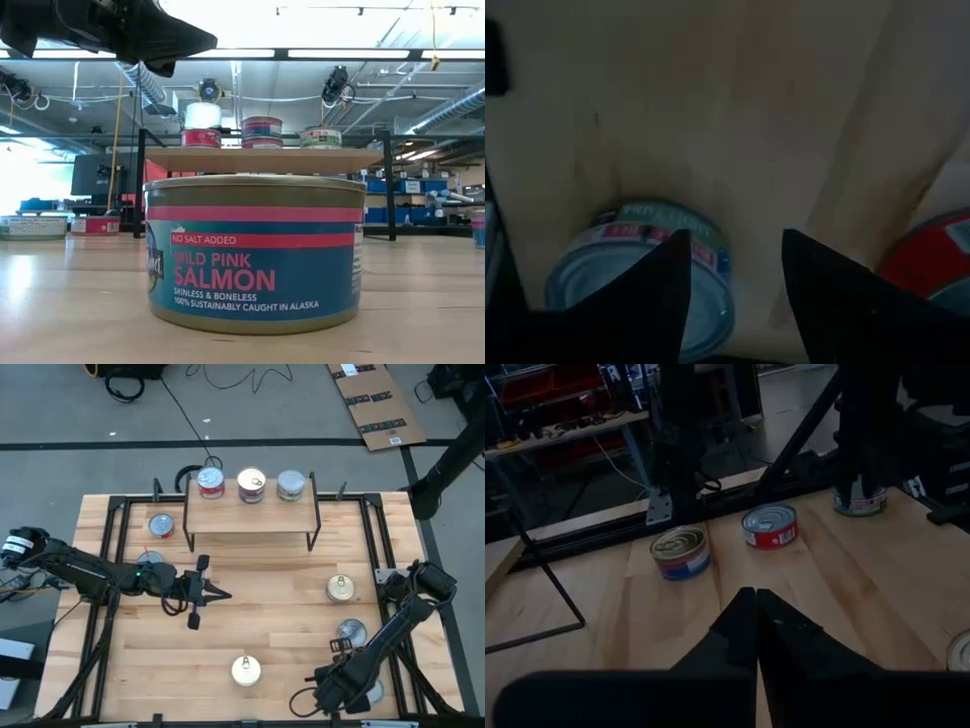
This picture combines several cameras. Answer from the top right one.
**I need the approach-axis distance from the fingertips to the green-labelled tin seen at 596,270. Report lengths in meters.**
Around 0.019 meters.

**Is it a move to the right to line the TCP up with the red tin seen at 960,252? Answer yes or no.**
Yes.

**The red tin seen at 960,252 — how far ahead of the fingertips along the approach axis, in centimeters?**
Around 1.9 centimeters.

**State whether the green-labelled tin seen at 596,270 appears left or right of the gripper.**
Left.

